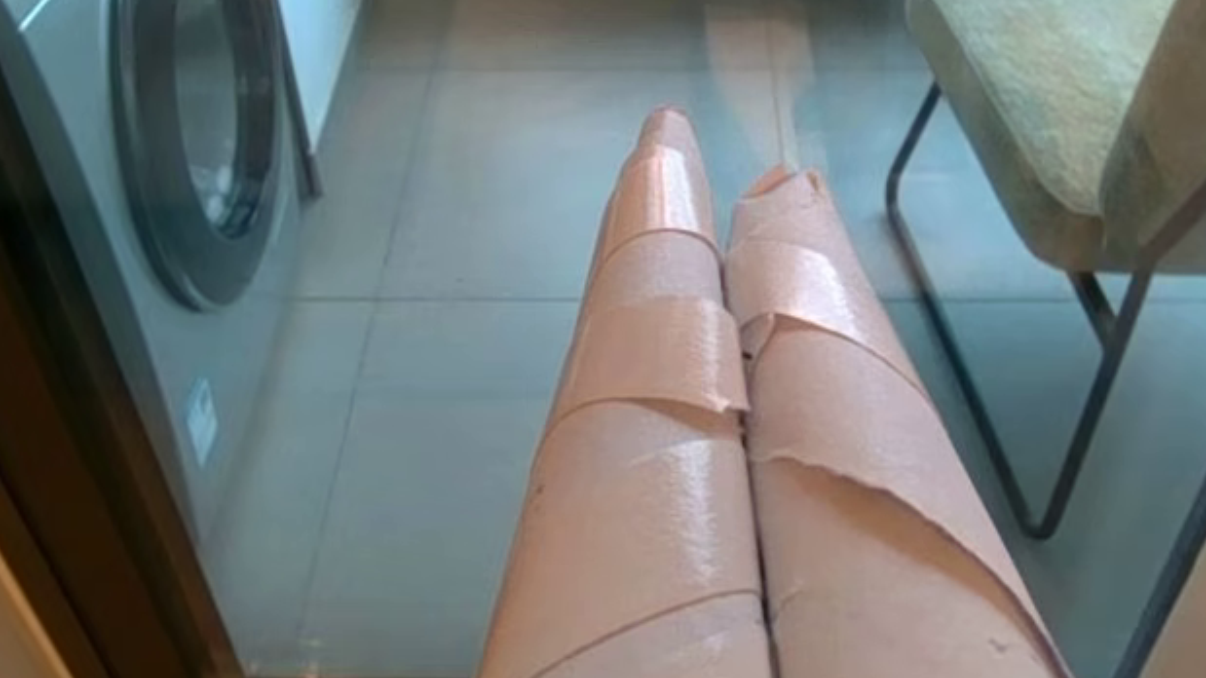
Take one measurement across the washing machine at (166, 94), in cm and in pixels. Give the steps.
Physical span: about 17.3 cm
Edges: (36, 145), (283, 49)
Span in pixels = sqrt((283 - 36)^2 + (145 - 49)^2) = 265 px
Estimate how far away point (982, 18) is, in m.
0.750
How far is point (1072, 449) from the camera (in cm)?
101.2
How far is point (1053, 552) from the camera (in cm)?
111.1
